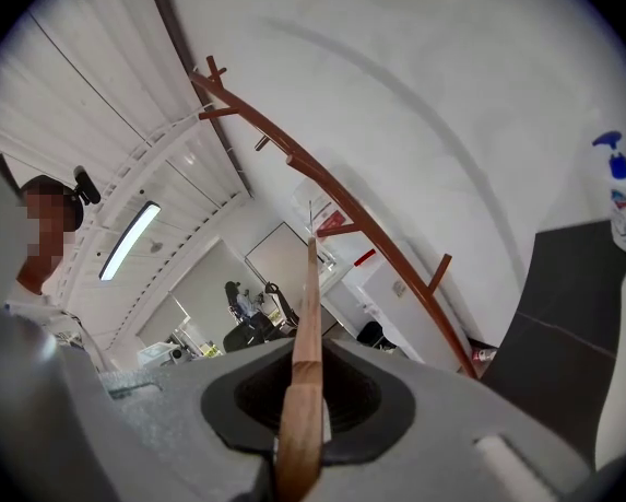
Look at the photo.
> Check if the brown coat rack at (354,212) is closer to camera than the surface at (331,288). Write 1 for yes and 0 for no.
1
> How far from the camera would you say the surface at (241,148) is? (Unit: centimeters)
152.6
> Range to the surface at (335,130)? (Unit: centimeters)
51.1
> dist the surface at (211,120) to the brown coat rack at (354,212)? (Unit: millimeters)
1936
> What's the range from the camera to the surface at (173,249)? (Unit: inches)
106.6
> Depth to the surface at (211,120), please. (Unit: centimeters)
127.3
